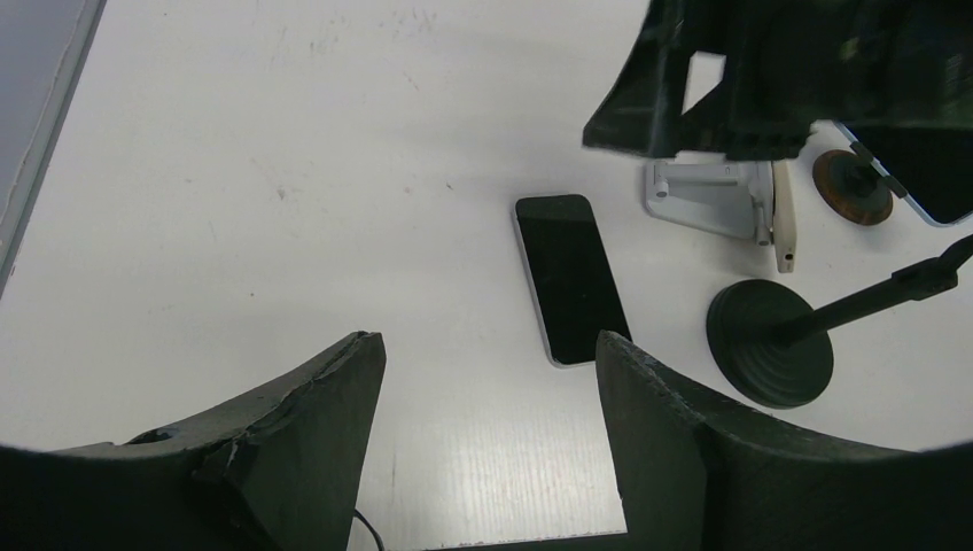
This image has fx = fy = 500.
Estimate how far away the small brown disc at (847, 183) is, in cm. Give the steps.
Actual size ≈ 9.1 cm
Edge pixels: (820, 156), (883, 219)
Size in pixels = sqrt((883 - 820)^2 + (219 - 156)^2) = 89 px
Distance from the camera = focal length * actual size / size in pixels = 500 * 9.1 / 89 = 51.1 cm
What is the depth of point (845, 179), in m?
0.523
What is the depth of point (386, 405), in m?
0.339
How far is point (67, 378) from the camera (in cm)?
30.6
